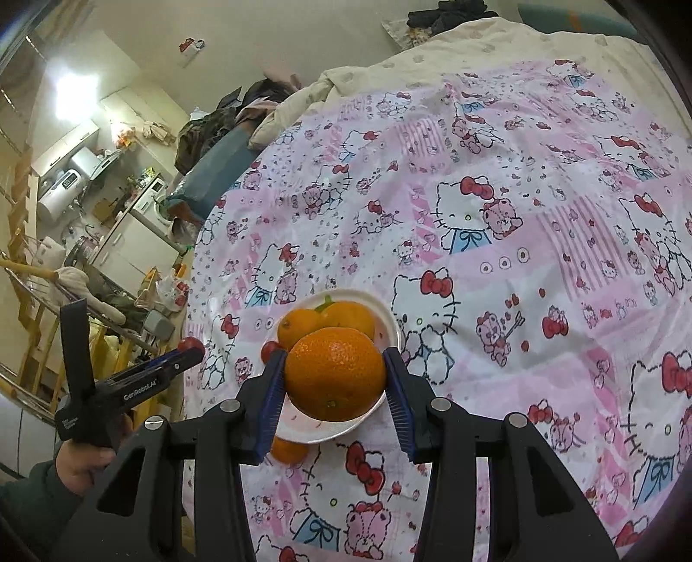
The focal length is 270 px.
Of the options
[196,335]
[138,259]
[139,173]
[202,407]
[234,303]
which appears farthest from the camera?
[139,173]

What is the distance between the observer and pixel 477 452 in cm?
6.0

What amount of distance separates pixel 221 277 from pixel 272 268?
0.435ft

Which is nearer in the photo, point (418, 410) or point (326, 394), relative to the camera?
point (418, 410)

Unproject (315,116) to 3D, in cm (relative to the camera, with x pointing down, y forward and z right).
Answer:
(-52.2, 69.3, -6.0)

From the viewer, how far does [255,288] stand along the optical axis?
446 millimetres

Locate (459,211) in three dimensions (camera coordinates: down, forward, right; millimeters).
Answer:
(-101, 315, 163)

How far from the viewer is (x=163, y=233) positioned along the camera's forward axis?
229.7cm

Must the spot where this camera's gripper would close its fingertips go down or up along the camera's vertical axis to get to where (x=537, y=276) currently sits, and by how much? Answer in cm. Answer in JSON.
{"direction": "up", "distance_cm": 4.8}

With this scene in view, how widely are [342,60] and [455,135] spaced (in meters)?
1.220

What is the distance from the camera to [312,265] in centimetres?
41.1

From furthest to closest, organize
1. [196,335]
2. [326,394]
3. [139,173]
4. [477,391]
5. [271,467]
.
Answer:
[139,173] > [196,335] > [271,467] > [477,391] > [326,394]

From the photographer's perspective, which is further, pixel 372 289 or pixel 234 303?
pixel 234 303

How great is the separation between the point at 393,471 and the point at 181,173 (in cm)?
117.5

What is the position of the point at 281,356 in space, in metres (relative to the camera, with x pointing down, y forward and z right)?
(0.030, 0.111, -0.023)

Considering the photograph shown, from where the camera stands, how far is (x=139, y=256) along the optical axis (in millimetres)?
2056

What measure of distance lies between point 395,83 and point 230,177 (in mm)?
582

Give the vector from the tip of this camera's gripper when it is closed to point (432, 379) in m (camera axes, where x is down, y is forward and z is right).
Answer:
(0.050, 0.100, 0.090)

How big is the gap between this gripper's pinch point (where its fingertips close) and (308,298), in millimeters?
240

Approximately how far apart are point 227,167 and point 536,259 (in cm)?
75.0

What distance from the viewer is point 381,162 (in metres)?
0.446

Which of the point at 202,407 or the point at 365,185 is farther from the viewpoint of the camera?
the point at 365,185

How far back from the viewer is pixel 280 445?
0.246 m

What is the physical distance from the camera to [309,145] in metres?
0.635

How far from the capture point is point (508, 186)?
0.276 m

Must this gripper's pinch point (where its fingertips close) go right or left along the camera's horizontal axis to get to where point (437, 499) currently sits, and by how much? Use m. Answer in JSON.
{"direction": "right", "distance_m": 0.021}

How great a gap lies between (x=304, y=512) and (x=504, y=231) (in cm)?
37.9
